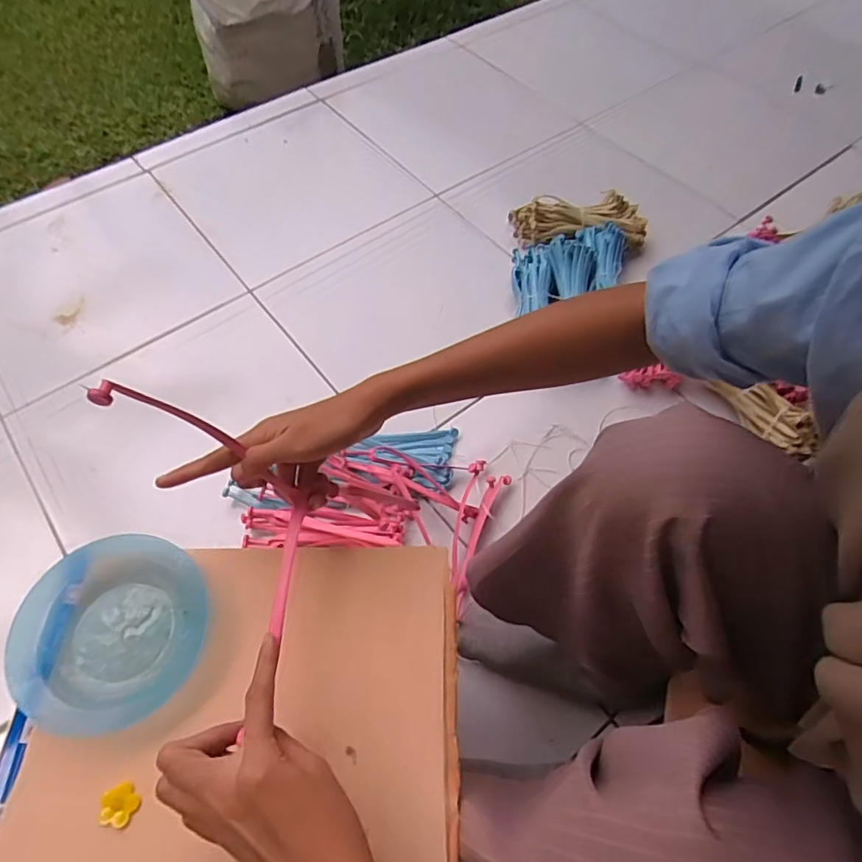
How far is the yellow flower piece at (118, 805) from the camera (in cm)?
34.3
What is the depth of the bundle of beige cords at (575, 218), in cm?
93.6
